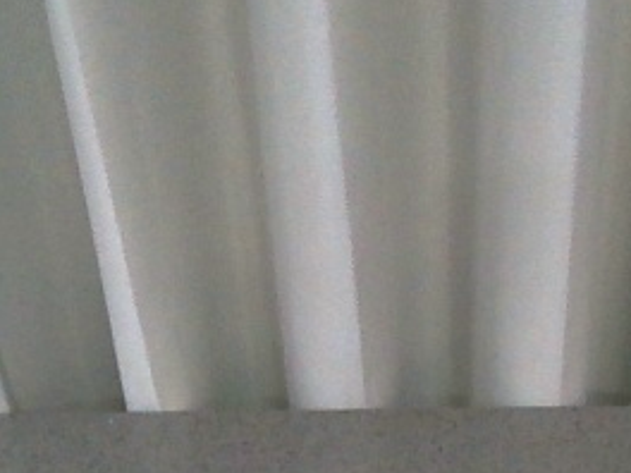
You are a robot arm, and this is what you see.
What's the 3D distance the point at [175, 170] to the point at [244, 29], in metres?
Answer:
I get 0.099 m.
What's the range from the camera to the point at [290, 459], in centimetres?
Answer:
60.4 cm, roughly.
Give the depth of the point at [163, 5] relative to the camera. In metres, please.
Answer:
0.595 m from the camera.
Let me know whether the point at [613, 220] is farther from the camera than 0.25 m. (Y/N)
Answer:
Y
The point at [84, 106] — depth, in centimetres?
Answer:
Estimated at 57.4 cm.
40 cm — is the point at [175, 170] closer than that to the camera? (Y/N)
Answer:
N
